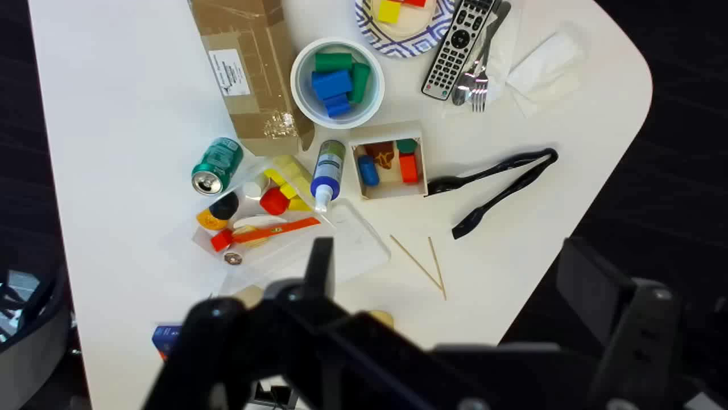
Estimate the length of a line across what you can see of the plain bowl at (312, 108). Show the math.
Actual size: about 15.1 cm
Opposite edges: (290, 83), (384, 83)
Size in pixels = 384 - 290 = 94 px
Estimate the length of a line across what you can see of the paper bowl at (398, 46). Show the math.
Actual size: about 13.9 cm
Opposite edges: (359, 29), (447, 29)
Size in pixels = 447 - 359 = 88 px
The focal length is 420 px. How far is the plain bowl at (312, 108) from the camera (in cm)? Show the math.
Distance from the camera = focal length * actual size / size in pixels = 420 * 15.1 / 94 = 67.5 cm
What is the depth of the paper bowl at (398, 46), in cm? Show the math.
Distance from the camera = focal length * actual size / size in pixels = 420 * 13.9 / 88 = 66.3 cm
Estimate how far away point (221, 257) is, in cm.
99.5
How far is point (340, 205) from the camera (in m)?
0.892
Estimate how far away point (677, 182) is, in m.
1.820
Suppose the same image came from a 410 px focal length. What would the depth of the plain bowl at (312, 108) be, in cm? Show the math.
Distance from the camera = focal length * actual size / size in pixels = 410 * 15.1 / 94 = 65.9 cm
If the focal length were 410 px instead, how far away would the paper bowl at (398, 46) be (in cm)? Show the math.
Distance from the camera = focal length * actual size / size in pixels = 410 * 13.9 / 88 = 64.8 cm
